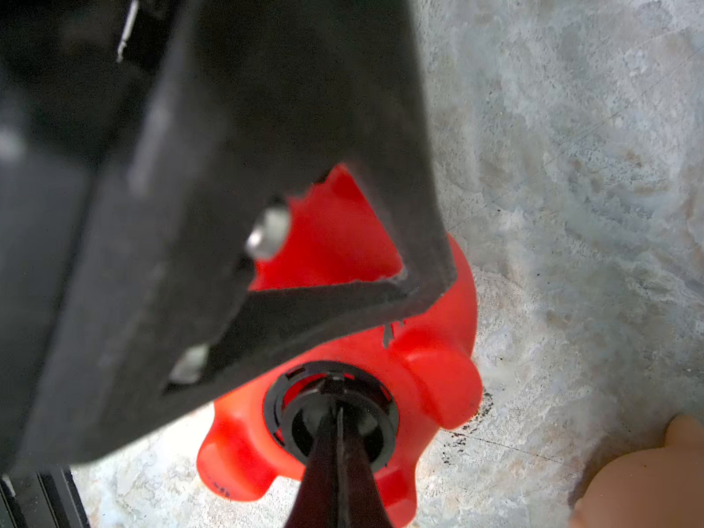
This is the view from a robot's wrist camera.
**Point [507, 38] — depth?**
I'd say 17.5 centimeters.

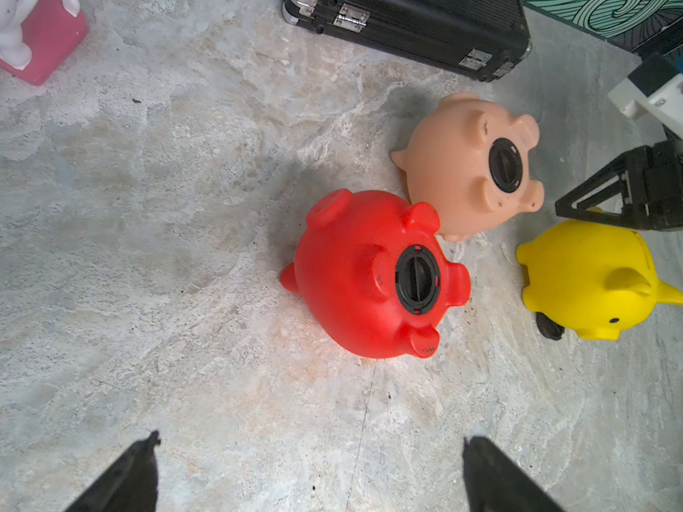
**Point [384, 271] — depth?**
I'd say 22.5 centimeters.

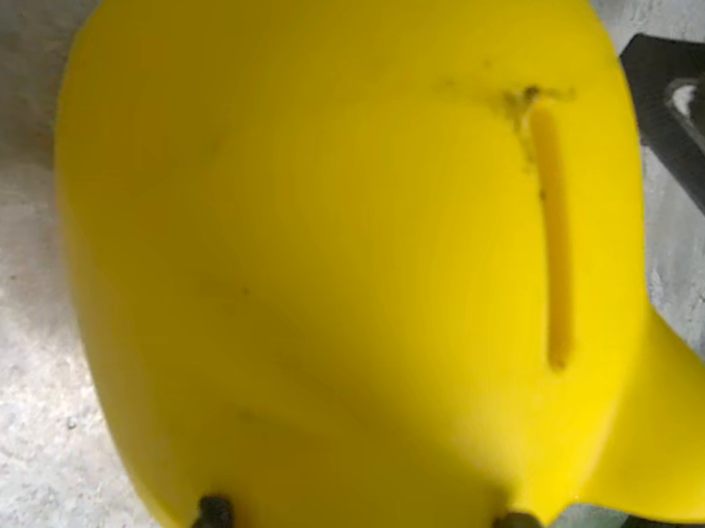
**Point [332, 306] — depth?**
I'd say 9.0 centimeters.

